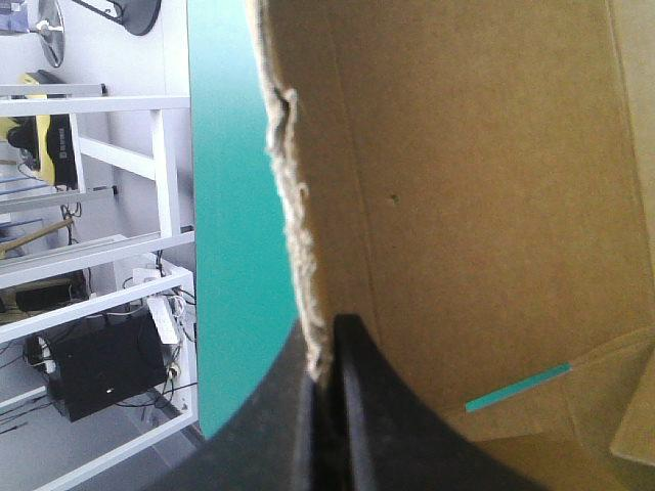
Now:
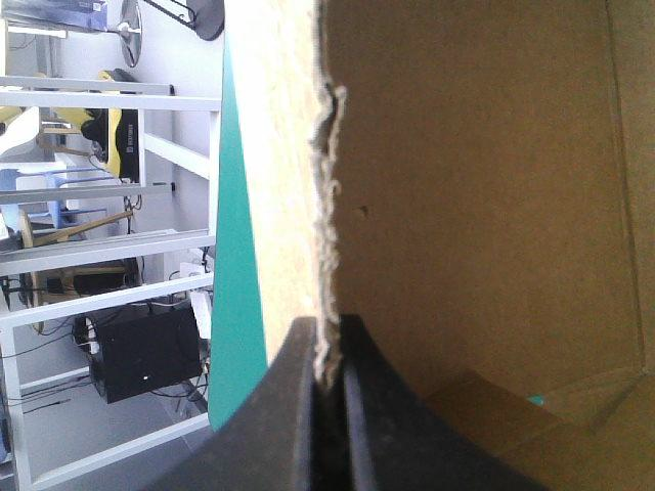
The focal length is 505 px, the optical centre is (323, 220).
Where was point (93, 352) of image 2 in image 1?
[49, 371]
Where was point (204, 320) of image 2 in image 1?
[164, 325]
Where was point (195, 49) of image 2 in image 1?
[127, 45]
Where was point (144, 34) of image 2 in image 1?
[68, 32]
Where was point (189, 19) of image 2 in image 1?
[116, 14]
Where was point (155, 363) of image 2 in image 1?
[117, 375]
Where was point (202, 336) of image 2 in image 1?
[164, 341]
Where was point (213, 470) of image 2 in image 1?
on the gripper
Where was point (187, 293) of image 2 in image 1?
[144, 299]
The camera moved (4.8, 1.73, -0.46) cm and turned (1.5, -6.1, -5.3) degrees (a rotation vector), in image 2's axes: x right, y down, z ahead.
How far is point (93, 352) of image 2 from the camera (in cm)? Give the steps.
Match in image 1: (49, 371)
Lens distortion: small
With the camera's turn undone = (49, 371) rotated by (-1.5, 6.1, 5.3) degrees = (101, 355)
Disparity in x = 101 - 93 = 8 px, too small to triangulate
Depth: about 267.4 cm
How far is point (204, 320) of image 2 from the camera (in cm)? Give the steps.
Match in image 1: (164, 325)
Lens distortion: small
With the camera's turn undone = (164, 325) rotated by (-1.5, 6.1, 5.3) degrees = (211, 323)
Disparity in x = 211 - 204 = 7 px, too small to triangulate
Depth: about 273.0 cm
